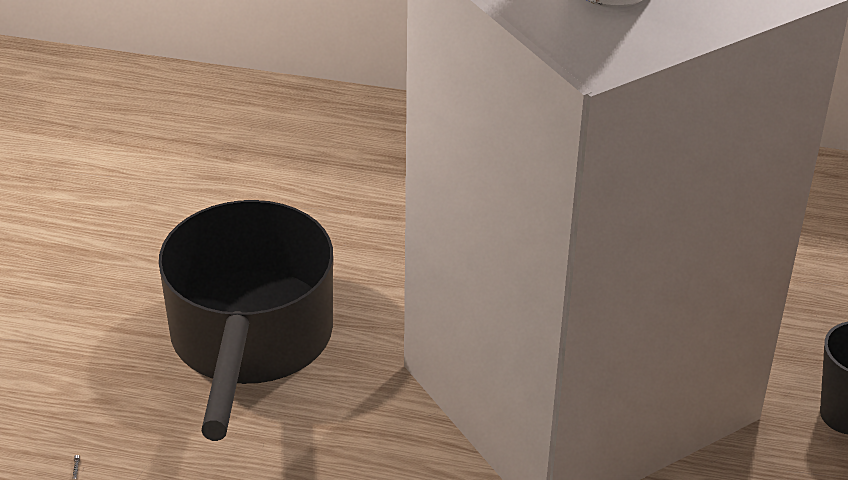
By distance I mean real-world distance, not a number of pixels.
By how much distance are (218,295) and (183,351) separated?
3.90 inches

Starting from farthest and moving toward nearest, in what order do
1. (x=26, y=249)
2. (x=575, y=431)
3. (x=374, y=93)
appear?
(x=374, y=93) > (x=26, y=249) > (x=575, y=431)

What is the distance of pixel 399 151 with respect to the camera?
1.869 metres

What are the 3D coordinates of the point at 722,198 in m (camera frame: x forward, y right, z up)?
(1.310, 0.241, 0.034)

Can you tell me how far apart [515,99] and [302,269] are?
1.666 ft

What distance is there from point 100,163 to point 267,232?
281mm

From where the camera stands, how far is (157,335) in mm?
1634

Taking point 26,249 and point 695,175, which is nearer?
point 695,175

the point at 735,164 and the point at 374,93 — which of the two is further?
the point at 374,93

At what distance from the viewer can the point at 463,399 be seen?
4.953 ft

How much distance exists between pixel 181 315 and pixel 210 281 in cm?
13.9

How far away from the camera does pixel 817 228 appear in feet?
5.826

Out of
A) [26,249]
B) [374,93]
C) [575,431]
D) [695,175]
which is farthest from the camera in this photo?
[374,93]

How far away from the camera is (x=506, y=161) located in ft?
4.197

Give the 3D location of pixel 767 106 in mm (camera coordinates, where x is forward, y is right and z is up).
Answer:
(1272, 269, 105)

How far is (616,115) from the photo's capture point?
3.856 feet

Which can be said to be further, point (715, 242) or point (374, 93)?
point (374, 93)

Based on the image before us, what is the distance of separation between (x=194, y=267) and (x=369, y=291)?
0.597 ft

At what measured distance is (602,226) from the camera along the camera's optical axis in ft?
4.078

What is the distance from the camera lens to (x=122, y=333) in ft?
5.364

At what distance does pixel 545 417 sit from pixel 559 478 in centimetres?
7.5

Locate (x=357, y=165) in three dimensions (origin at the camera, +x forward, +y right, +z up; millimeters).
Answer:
(1848, -76, 85)

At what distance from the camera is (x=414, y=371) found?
1588 millimetres
